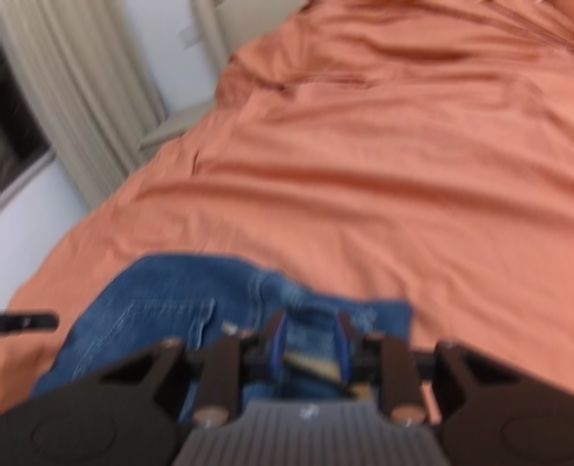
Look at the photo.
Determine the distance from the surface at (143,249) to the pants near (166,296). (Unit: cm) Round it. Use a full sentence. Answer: The distance from the surface at (143,249) to the pants near (166,296) is 15 cm.
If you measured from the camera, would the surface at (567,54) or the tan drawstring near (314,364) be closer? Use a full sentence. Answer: Of the surface at (567,54) and the tan drawstring near (314,364), the one in front from the camera's view is the tan drawstring near (314,364).
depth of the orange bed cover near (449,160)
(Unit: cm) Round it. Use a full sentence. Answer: The orange bed cover near (449,160) has a depth from the camera of 33 cm.
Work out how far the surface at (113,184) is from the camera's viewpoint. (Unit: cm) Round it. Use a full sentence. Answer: Relative to the camera, the surface at (113,184) sits at a depth of 126 cm.
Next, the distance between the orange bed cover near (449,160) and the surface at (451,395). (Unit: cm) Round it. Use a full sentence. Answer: The estimated distance from the surface at (451,395) to the orange bed cover near (449,160) is 32 cm.
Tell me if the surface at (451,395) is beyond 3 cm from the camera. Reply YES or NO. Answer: YES
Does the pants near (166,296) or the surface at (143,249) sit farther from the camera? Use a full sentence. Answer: Of the two, the pants near (166,296) and the surface at (143,249), the farther is the surface at (143,249).
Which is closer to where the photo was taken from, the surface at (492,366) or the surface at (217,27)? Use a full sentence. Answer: Looking at the surface at (492,366) and the surface at (217,27), the camera sits closer to the surface at (492,366).
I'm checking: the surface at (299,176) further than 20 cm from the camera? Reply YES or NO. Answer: YES
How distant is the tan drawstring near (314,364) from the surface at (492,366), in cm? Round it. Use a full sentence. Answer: The surface at (492,366) and the tan drawstring near (314,364) sit about 12 cm from each other.
